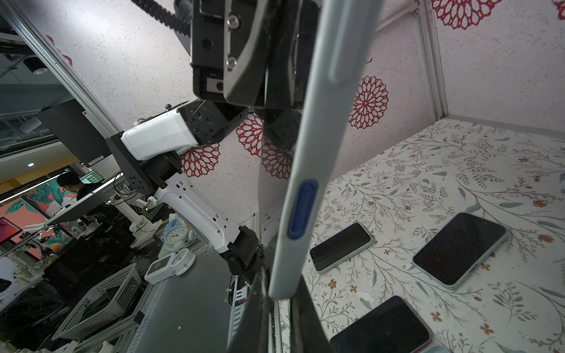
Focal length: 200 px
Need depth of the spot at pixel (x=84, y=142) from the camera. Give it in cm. 71.4 cm.
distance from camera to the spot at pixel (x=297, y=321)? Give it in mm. 65 mm.
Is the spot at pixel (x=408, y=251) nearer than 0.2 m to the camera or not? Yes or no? No.
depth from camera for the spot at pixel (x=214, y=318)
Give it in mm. 510 mm.
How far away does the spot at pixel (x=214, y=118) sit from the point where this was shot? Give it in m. 0.246 m.
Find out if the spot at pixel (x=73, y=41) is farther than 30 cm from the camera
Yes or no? Yes.
